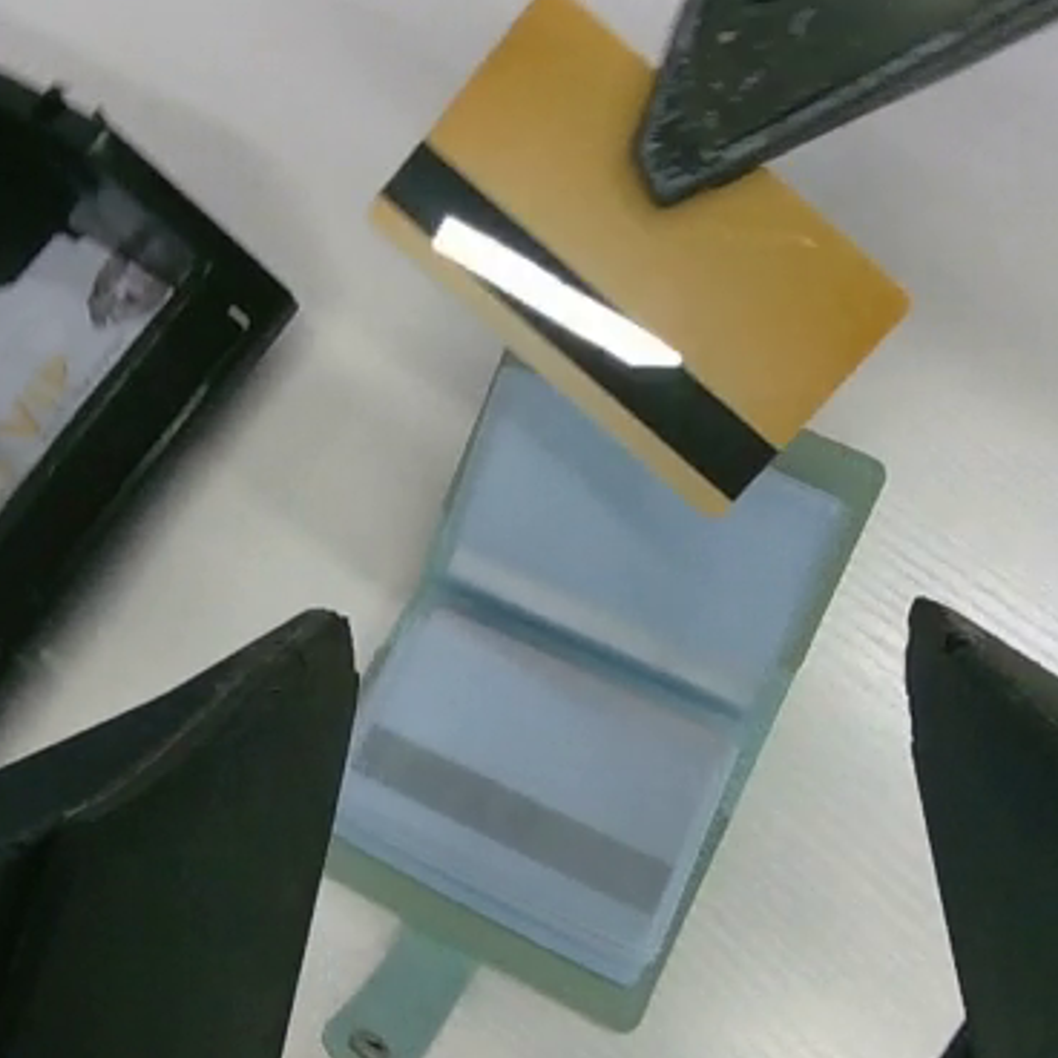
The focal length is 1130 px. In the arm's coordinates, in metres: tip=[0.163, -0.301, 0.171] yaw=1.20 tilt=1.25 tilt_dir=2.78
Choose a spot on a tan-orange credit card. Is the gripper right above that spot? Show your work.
Tan-orange credit card: pixel (708, 317)
Going straight down, the gripper lands at: (649, 777)
Offset right in the picture ≈ 0.013 m
Offset up in the picture ≈ 0.062 m
Picture right, in the arm's axes = (cos(yaw), sin(yaw)) = (cos(1.20), sin(1.20)) = (0.362, 0.932)
Picture up, in the arm's axes = (-sin(yaw), cos(yaw)) = (-0.932, 0.362)
Move = offset right · picture right + offset up · picture up = 0.013 · (0.362, 0.932) + 0.062 · (-0.932, 0.362) = (-0.053, 0.035) m
Target = tip + move = (0.163, -0.301) + (-0.053, 0.035) = (0.110, -0.266) m
Distance to move = √((-0.053)² + 0.035²) = 0.064 m
Lined up (within 0.02 m)? 0.064 ≥ 0.02, so no
